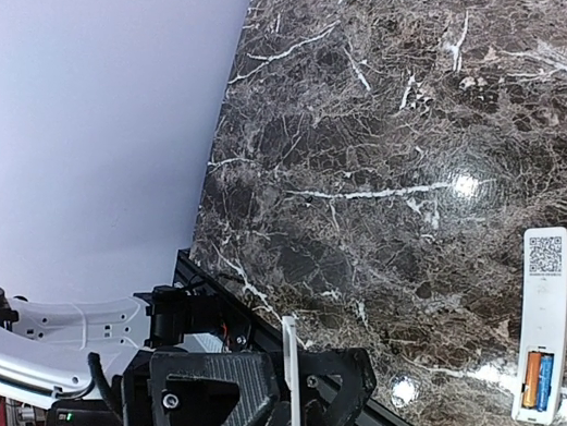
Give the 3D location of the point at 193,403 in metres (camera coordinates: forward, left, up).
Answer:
(0.133, 0.037, -0.076)

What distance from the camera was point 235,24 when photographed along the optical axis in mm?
717

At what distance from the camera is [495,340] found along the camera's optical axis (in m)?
0.261

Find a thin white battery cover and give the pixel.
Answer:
(290,357)

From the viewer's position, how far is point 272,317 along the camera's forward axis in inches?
19.39

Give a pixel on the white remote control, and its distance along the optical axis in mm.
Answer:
(542,325), 216 mm

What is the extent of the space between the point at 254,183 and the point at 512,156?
380 millimetres

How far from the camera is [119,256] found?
0.673 meters

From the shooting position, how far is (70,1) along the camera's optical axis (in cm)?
52.0

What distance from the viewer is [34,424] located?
2.332ft

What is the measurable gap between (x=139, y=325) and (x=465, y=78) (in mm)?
478

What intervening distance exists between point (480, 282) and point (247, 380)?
0.820ft

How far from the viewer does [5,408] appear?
2.149 feet

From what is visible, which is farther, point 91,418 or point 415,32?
point 415,32

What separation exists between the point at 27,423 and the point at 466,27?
1.179 metres

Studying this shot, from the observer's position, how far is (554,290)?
0.213 metres

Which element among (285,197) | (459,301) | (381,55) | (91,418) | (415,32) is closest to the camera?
(91,418)

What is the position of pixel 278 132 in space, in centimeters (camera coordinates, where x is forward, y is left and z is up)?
(53.6, 0.8, 11.7)

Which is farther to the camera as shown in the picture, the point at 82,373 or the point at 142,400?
the point at 82,373
